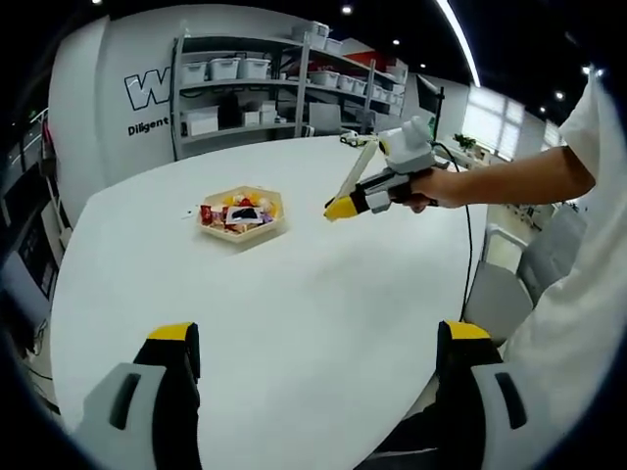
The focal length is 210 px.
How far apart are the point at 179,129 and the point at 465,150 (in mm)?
4061

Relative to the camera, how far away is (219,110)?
205.2 centimetres

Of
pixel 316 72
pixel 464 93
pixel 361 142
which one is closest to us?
pixel 361 142

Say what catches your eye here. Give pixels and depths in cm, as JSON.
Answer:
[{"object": "container", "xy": [241, 212], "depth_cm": 41.7}, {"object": "wide white oval table", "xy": [294, 304], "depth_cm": 29.5}]

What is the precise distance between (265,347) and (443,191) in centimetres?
33.0

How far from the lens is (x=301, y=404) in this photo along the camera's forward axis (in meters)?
0.177

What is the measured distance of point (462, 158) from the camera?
248.8 centimetres

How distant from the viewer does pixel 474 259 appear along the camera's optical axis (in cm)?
41.2

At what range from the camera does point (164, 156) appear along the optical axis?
6.135 ft

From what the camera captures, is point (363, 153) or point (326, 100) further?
point (326, 100)

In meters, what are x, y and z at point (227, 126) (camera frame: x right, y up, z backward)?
(-1.078, 1.296, -2.065)

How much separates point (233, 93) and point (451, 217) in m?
2.789

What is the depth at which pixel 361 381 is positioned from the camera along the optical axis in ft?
0.673

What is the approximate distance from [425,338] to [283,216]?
34.7cm

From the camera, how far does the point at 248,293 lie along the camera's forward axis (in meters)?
0.300

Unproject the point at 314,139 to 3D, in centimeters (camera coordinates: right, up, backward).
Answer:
(-2.0, 65.3, -130.9)

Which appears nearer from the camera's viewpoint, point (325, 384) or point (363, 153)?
point (325, 384)

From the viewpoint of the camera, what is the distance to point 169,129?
177.2 centimetres
